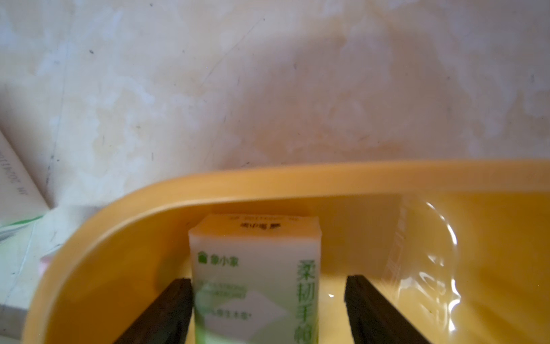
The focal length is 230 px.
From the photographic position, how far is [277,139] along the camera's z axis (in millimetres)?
110

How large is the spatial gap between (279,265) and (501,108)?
0.392ft

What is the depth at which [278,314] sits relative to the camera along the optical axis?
0.080 meters

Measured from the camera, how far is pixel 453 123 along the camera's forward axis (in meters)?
0.108

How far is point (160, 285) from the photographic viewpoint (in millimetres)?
104

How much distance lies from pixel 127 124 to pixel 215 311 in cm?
9.2

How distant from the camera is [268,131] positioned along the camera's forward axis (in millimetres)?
110

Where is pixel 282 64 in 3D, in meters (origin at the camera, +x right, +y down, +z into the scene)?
(0.003, -0.047, 0.106)

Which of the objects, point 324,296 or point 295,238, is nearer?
point 295,238

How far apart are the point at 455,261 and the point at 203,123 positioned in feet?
0.449

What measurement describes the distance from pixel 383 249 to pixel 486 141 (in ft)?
0.218

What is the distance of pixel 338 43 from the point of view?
0.104 metres

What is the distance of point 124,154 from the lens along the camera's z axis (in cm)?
11.2

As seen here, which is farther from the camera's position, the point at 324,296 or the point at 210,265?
the point at 324,296

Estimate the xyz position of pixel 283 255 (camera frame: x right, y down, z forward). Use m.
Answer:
(0.003, 0.026, 0.077)

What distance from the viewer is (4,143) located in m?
0.106
